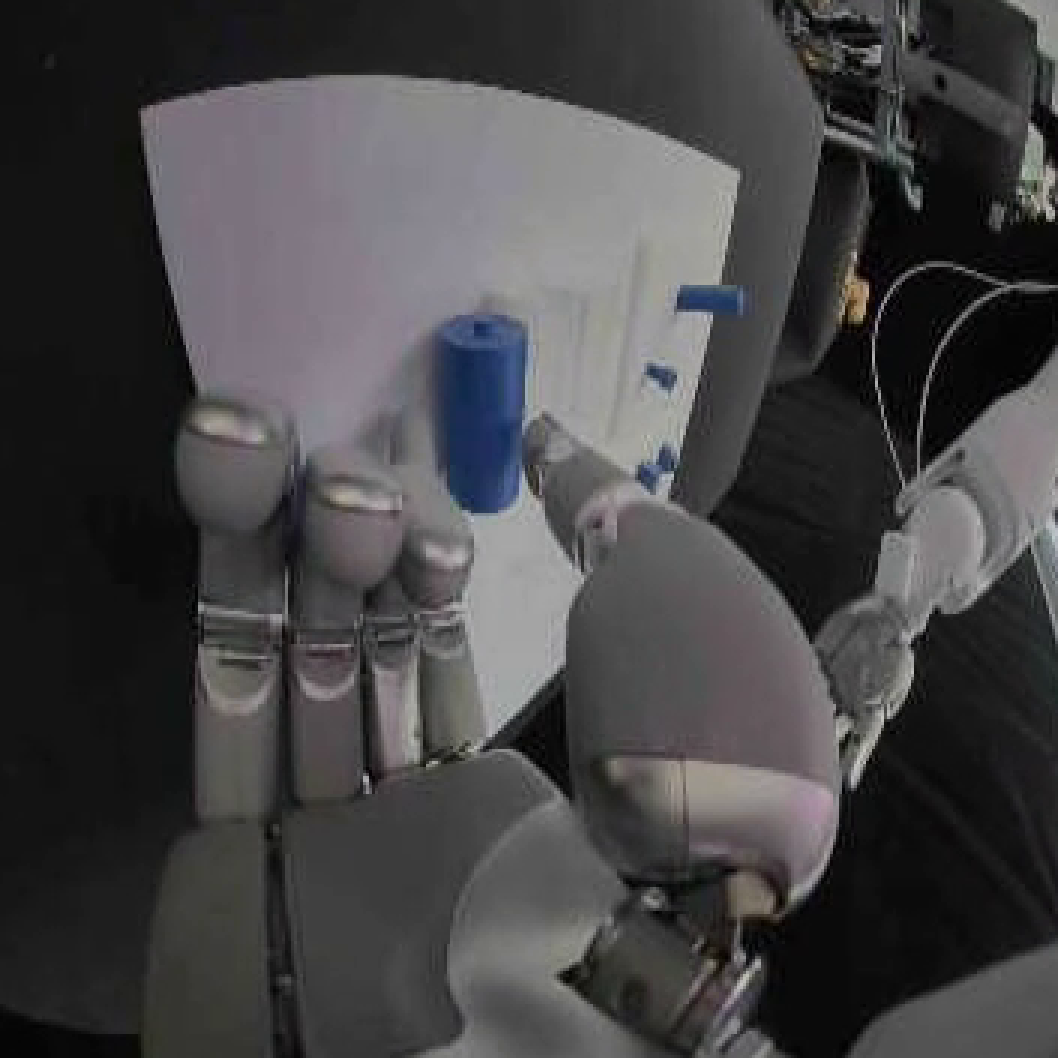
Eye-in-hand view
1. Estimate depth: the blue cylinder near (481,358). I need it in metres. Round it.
0.12 m
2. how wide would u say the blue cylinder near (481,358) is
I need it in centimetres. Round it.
3 cm
